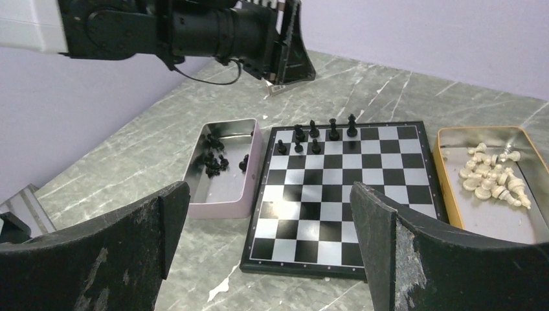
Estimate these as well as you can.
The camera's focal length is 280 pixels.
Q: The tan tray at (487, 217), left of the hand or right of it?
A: right
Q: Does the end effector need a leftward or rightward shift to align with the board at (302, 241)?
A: right
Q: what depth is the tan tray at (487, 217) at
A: approximately 15.1 inches
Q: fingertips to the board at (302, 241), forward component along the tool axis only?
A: approximately 3.2 inches
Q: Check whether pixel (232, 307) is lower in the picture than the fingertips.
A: yes
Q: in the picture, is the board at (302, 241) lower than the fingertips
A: yes
